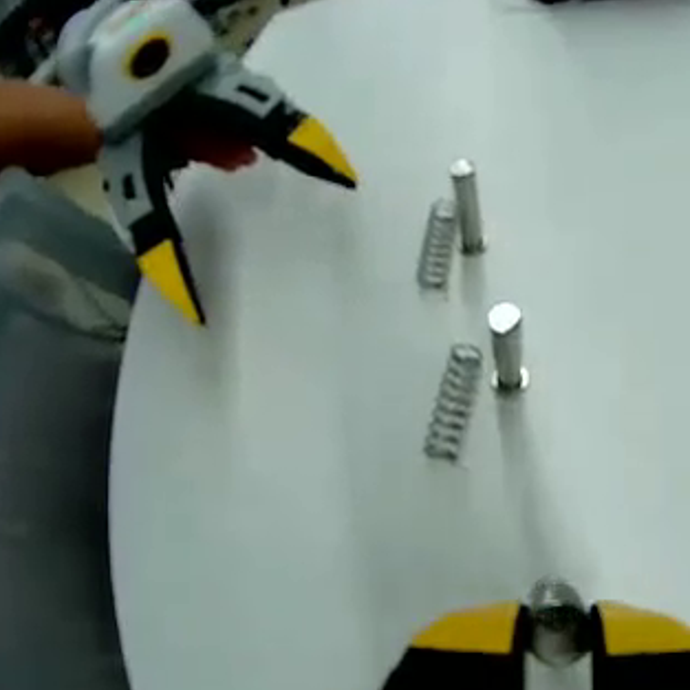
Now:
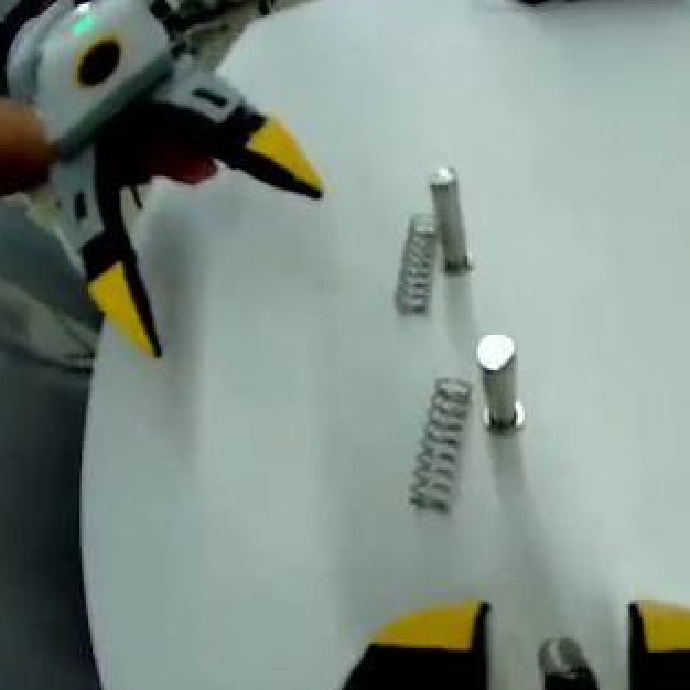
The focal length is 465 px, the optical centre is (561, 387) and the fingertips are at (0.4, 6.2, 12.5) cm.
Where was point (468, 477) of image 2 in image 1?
[476, 433]
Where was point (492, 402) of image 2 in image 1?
[500, 366]
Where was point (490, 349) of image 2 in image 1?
[500, 315]
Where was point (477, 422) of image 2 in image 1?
[486, 384]
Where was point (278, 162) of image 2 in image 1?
[317, 154]
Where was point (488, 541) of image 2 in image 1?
[493, 491]
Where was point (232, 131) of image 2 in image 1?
[274, 125]
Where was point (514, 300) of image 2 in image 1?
[526, 283]
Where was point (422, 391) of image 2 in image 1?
[438, 355]
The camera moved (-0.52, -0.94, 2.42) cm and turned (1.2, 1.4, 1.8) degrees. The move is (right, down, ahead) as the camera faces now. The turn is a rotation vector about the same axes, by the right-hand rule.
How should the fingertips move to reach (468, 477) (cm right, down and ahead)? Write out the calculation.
In image 1: (476, 433)
Lens distortion: small
With the camera's turn undone = (476, 433) rotated by (-1.2, -1.4, -1.8) degrees = (466, 446)
Parallax in y = 446 − 477 = -31 px
Pixels from centre = 446 − 387 = 59 px
Depth = (focal length × move down − pixels from centre × move ahead) / parallax = (465 × (-0.94) − 59 × 2.42) / (-31) = (-437.1 − 142.78) / (-31) = -579.88 / (-31) = 18.7 cm
Right of the camera = (x − centre x) × depth / focal length = (468 − 561) × 18.7 / 465 = -3.7 cm
Down from the camera = (y − centre y) × depth / focal length = (477 − 387) × 18.7 / 465 = 3.6 cm
Offset = (right, down, depth) − fingertips = (-3.7, 3.6, 18.7) − (0.4, 6.2, 12.5) = (-4.1, -2.6, 6.2) cm
Would closing now pinch that exact spot? no
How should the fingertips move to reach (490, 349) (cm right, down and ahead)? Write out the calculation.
In image 1: (500, 315)
Lens distortion: small
With the camera's turn undone = (500, 315) rotated by (-1.2, -1.4, -1.8) degrees = (487, 327)
Parallax in y = 327 − 349 = -22 px
Pixels from centre = 327 − 387 = -60 px
Depth = (focal length × move down − pixels from centre × move ahead) / parallax = (465 × (-0.94) − (-60) × 2.42) / (-22) = (-437.1 − (-145.2)) / (-22) = -291.9 / (-22) = 13.3 cm
Right of the camera = (x − centre x) × depth / focal length = (490 − 561) × 13.3 / 465 = -2.0 cm
Down from the camera = (y − centre y) × depth / focal length = (349 − 387) × 13.3 / 465 = -1.1 cm
Offset = (right, down, depth) − fingertips = (-2.0, -1.1, 13.3) − (0.4, 6.2, 12.5) = (-2.4, -7.3, 0.8) cm
Would closing now pinch that exact spot? no
